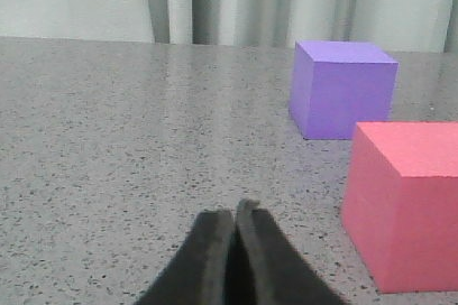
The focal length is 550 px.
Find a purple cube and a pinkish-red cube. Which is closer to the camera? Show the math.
Purple cube: at (341, 81), depth: about 38.7 cm
Pinkish-red cube: at (437, 199), depth: about 23.2 cm
Depths: 23.2 < 38.7
Answer: pinkish-red cube
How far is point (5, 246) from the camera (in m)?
0.264
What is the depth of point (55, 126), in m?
0.401
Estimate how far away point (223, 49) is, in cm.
63.0
